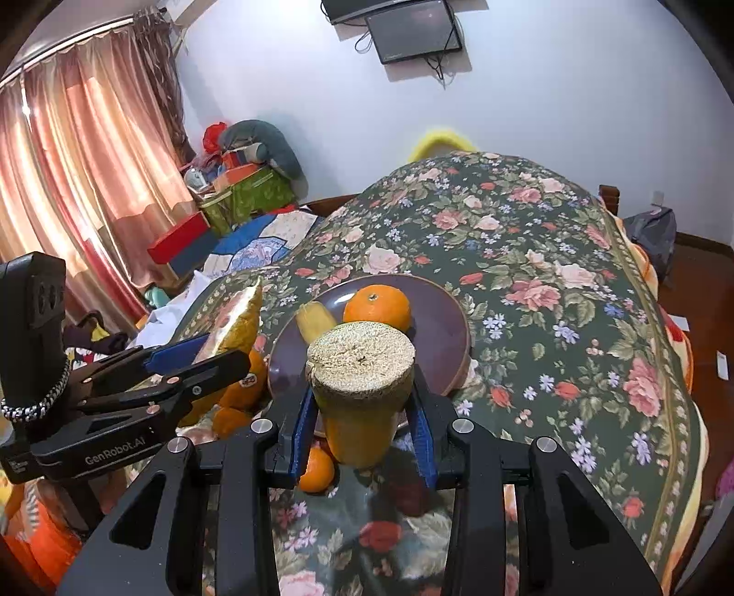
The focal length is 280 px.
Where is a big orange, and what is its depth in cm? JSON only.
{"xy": [375, 303], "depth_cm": 25.1}
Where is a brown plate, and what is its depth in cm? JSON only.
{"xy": [439, 329], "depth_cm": 25.8}
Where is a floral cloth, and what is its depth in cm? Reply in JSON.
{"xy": [574, 361], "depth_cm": 19.6}
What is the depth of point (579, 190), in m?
0.401
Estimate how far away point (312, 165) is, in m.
1.626
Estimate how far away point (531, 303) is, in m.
0.249
